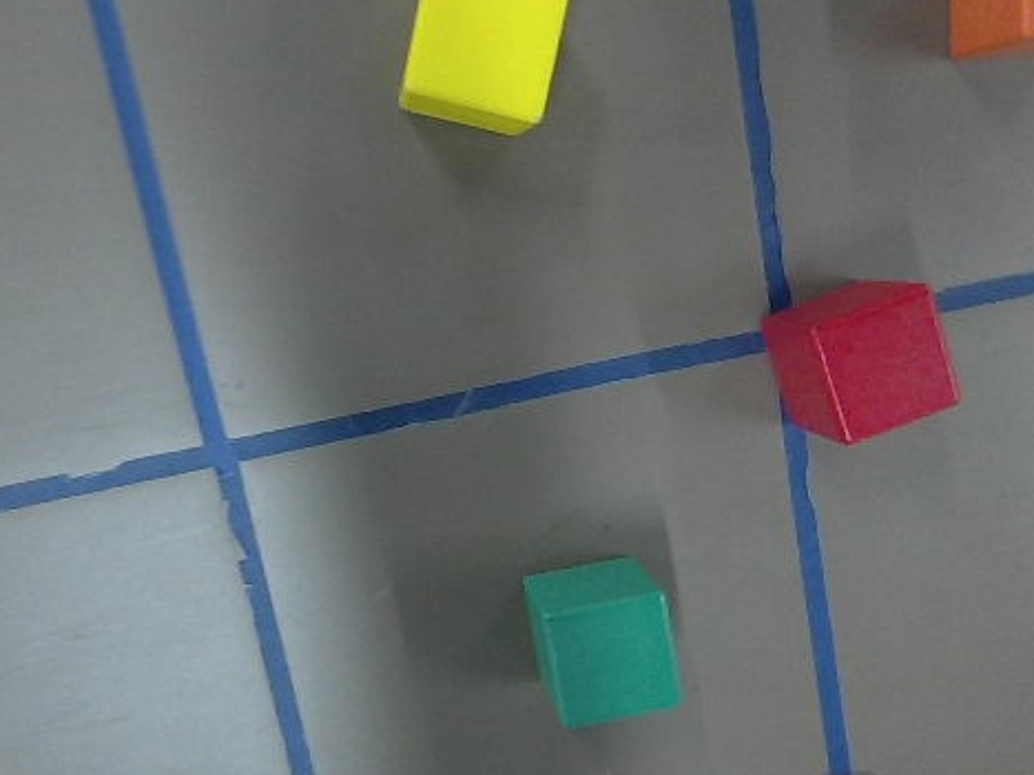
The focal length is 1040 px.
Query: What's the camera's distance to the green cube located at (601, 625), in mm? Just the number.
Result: 399
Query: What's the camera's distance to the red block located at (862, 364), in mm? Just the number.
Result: 386
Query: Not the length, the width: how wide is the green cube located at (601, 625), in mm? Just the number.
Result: 52
